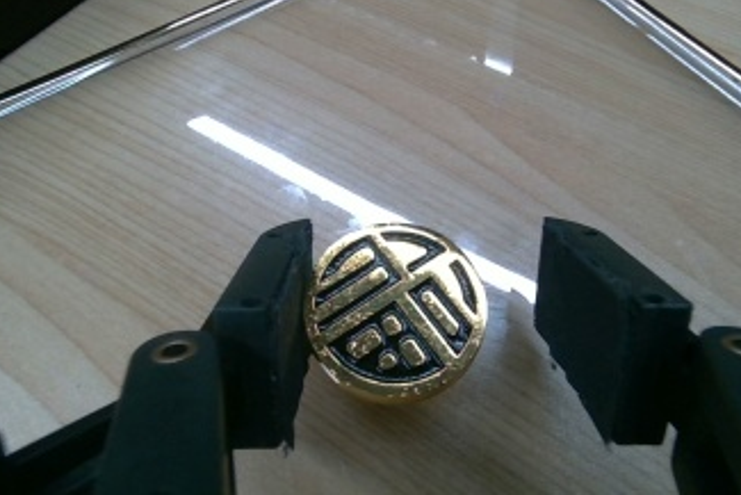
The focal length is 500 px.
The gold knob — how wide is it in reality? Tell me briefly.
Around 2.8 cm across.
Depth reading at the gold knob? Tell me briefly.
About 7.6 cm from the camera.
